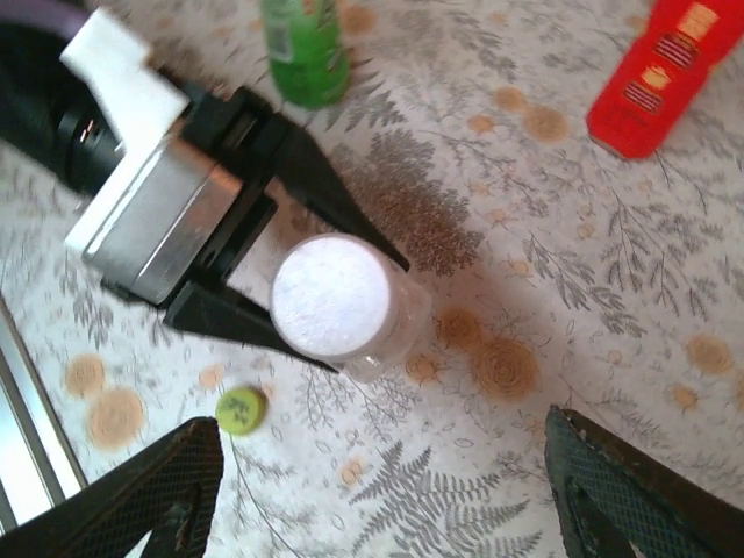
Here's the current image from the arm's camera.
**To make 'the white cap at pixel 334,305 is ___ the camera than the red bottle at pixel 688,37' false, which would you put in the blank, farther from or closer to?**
farther from

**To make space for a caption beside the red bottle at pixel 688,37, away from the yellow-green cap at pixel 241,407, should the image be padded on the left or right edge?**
right

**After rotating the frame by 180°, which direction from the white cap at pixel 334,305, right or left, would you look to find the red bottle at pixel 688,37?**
left

